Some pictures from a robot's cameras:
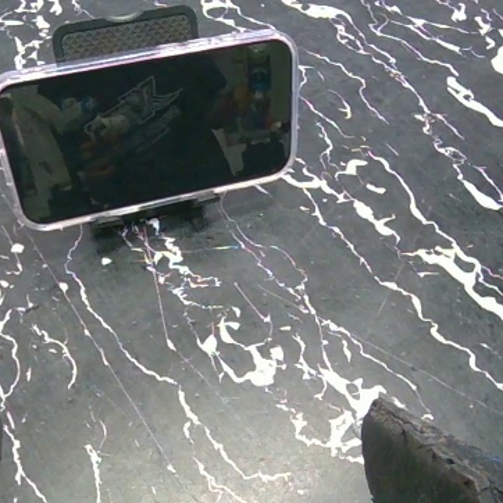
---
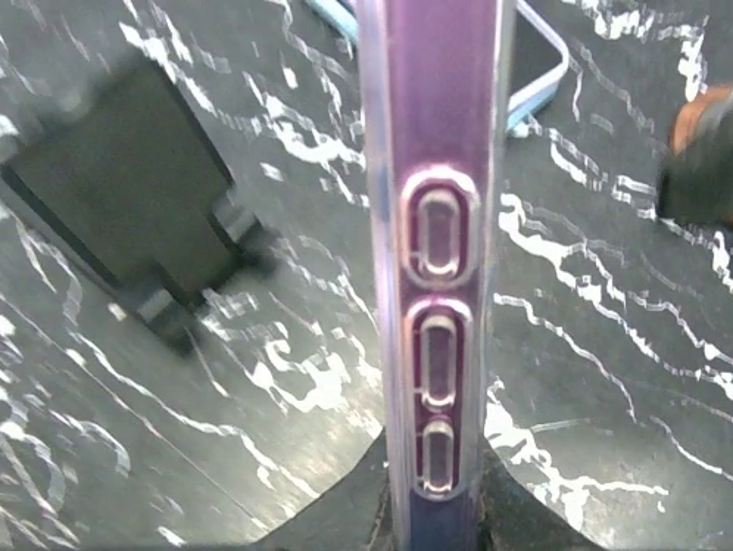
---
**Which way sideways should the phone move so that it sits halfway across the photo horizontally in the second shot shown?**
left

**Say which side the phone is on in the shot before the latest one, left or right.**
left

